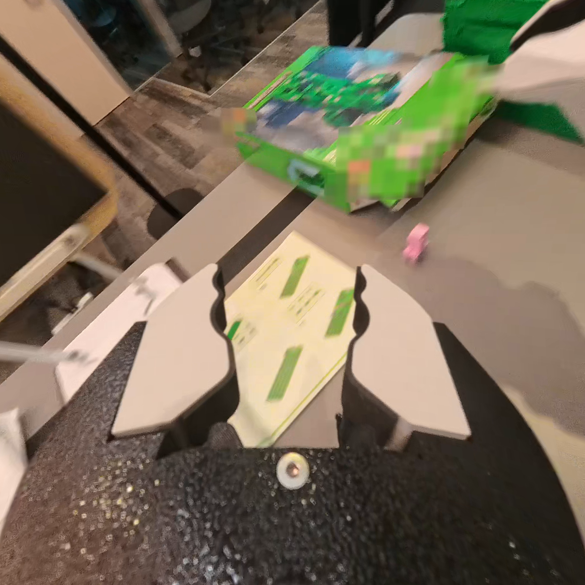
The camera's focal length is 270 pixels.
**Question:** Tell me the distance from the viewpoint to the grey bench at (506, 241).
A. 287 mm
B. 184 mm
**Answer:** A. 287 mm

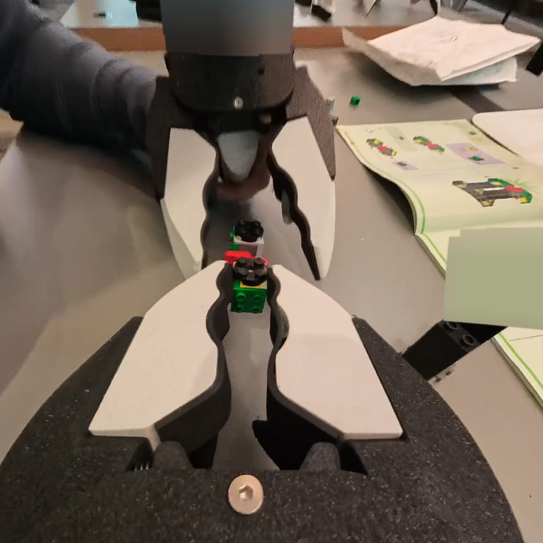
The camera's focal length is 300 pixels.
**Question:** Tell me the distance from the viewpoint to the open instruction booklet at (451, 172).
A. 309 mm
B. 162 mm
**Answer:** A. 309 mm

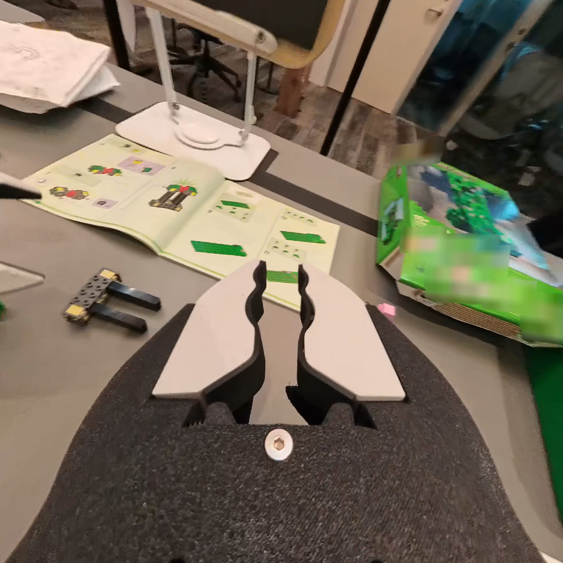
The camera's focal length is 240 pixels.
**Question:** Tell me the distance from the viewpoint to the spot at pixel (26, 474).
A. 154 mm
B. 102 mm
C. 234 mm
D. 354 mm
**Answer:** A. 154 mm

